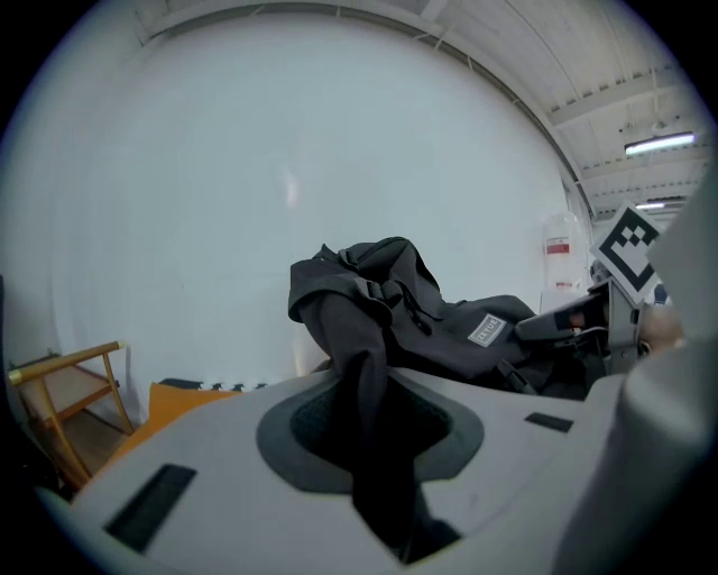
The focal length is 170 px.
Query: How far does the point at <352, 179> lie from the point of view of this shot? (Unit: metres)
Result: Roughly 0.443 m.
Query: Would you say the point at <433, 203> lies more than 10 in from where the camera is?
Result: Yes.
